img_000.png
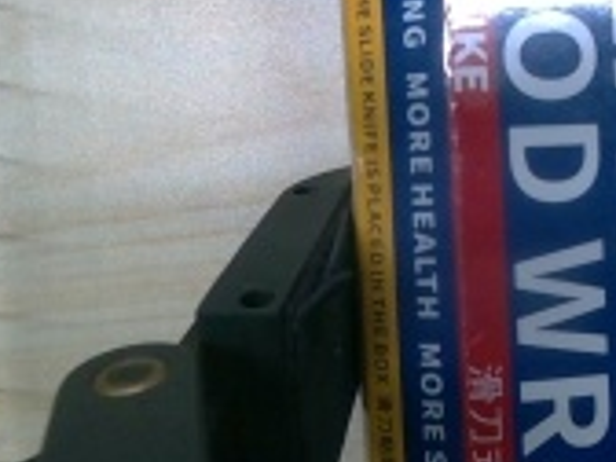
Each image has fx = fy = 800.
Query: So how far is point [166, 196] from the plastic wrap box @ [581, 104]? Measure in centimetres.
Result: around 8.6 centimetres
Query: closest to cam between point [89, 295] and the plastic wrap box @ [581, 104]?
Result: the plastic wrap box @ [581, 104]
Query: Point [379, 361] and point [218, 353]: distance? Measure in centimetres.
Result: around 1.7 centimetres
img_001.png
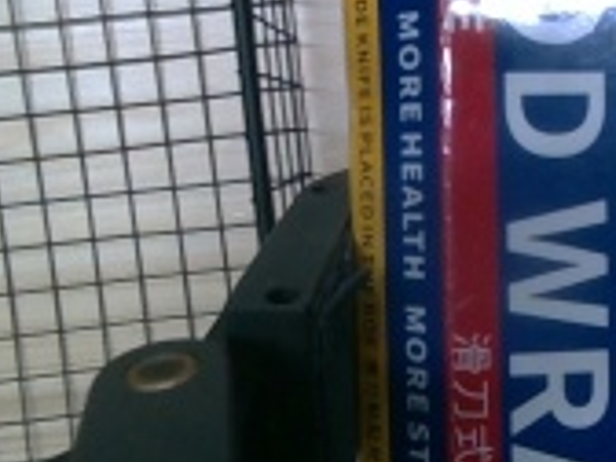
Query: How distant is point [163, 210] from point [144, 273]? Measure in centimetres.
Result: around 2.0 centimetres
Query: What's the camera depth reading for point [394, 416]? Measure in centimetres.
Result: around 8.1 centimetres
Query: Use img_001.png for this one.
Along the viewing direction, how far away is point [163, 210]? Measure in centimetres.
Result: around 25.3 centimetres
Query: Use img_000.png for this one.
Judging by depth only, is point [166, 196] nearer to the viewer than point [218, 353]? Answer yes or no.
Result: no
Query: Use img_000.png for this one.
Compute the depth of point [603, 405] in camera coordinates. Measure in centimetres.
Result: around 7.6 centimetres
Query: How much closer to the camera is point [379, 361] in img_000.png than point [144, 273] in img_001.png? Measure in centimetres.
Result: 17.6 centimetres
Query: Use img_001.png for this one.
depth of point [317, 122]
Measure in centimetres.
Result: around 24.2 centimetres
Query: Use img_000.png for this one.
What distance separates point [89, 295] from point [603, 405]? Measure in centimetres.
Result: around 9.7 centimetres
